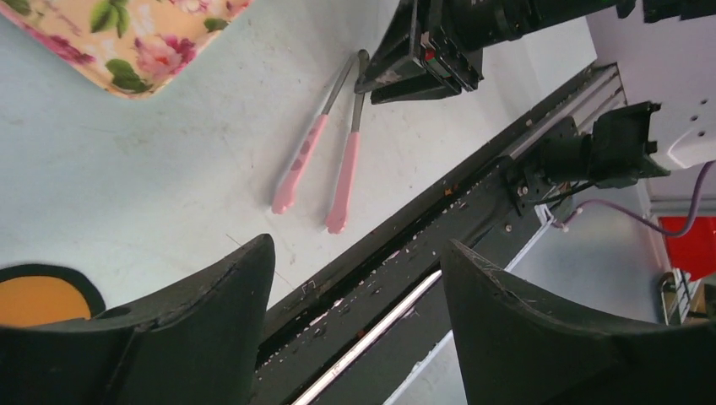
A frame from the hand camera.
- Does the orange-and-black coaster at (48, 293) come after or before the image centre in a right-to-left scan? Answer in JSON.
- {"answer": "after"}
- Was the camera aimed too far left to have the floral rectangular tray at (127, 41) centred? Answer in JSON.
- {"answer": "no"}
